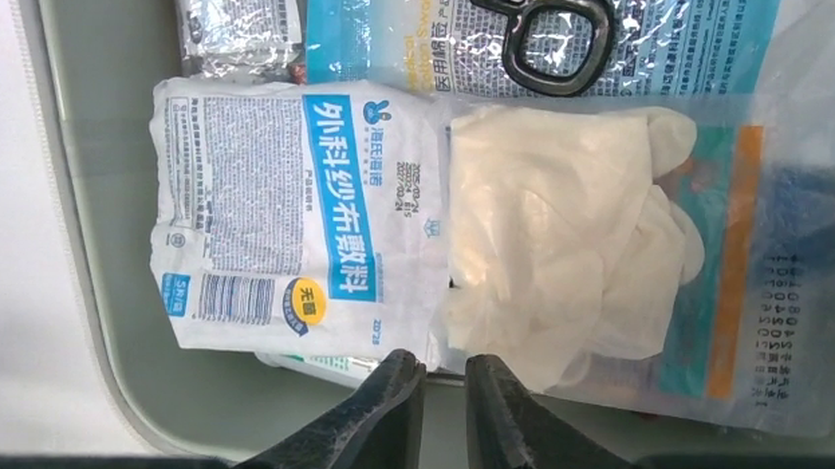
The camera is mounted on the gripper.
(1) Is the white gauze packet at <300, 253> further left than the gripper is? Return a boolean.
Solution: true
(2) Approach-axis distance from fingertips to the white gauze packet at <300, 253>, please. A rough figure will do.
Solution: In the pointing direction, the distance still to close between the jaws and the white gauze packet at <300, 253> is 6 cm.
